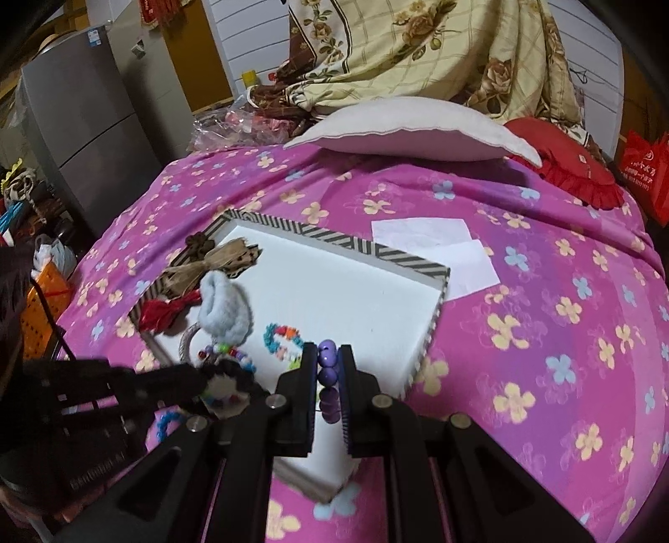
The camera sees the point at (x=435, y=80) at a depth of 17.9 inches.
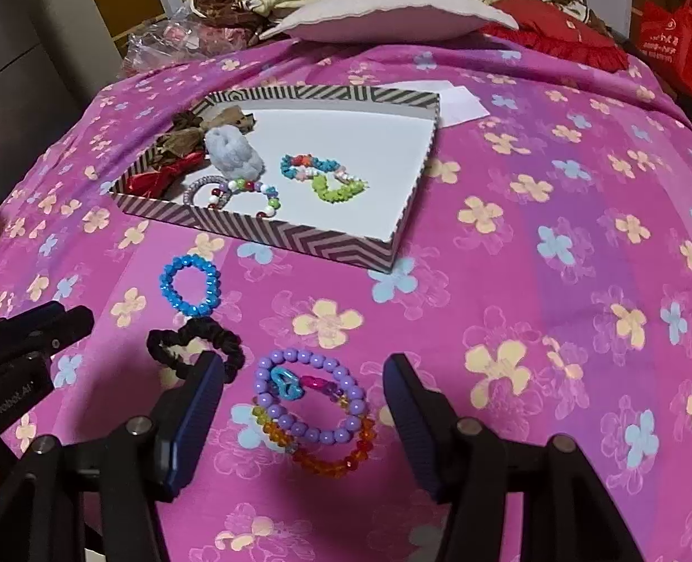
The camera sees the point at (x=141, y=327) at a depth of 9.8 inches.
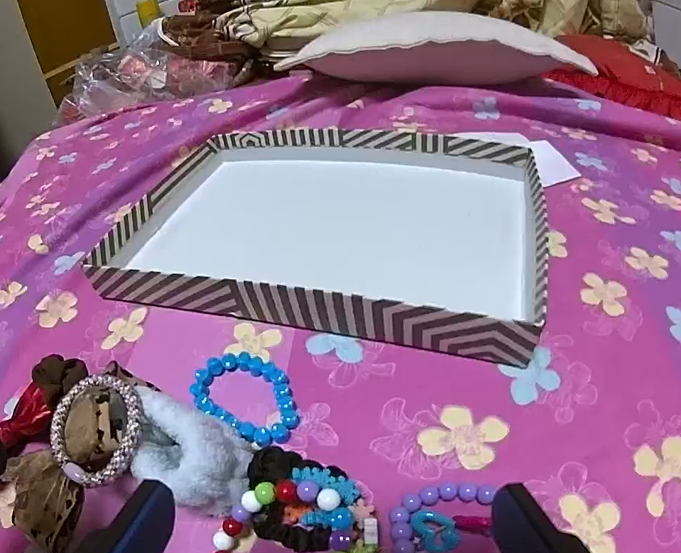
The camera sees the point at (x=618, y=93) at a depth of 22.7 inches.
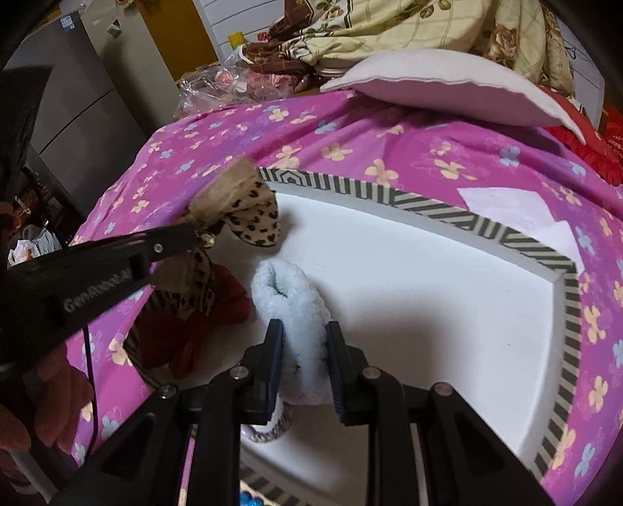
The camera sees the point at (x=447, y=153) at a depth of 9.3 inches.
